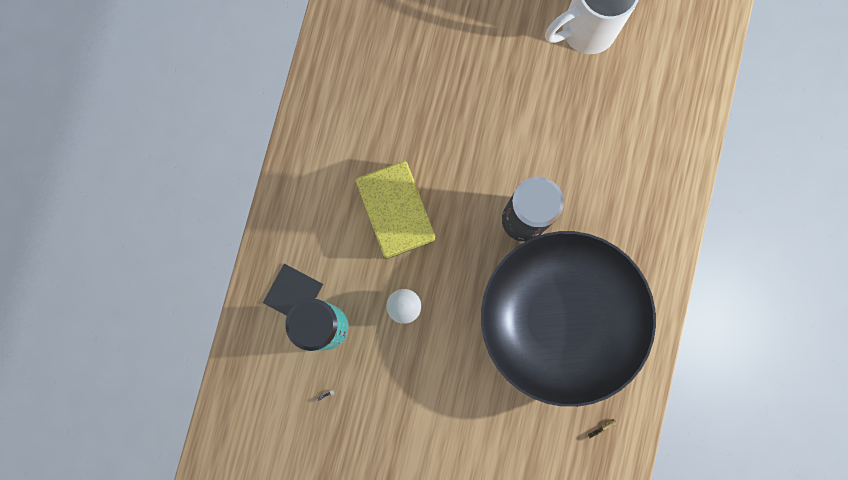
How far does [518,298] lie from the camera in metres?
0.988

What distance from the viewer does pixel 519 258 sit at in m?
0.968

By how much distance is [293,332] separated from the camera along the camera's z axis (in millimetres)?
856

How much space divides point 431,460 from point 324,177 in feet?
1.159

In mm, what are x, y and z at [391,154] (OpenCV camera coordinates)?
(-39, -102, 1015)

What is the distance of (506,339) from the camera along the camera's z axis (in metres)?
0.973

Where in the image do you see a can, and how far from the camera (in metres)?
[316,325], 0.857 metres

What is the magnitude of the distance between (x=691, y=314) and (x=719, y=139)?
0.934 meters

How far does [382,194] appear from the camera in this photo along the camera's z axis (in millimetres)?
978

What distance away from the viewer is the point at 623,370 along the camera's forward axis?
37.42 inches

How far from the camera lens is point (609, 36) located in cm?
97.6

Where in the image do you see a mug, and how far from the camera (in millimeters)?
[591, 25], 947 millimeters

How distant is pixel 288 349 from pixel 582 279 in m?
0.352

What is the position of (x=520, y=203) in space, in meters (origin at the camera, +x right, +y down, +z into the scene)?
(0.099, -0.038, 0.872)

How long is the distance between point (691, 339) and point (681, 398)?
131 mm

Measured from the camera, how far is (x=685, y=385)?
1855mm

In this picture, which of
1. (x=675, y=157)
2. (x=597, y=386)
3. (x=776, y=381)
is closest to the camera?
(x=597, y=386)

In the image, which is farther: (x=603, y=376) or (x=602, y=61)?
(x=602, y=61)

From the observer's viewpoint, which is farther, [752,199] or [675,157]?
[752,199]
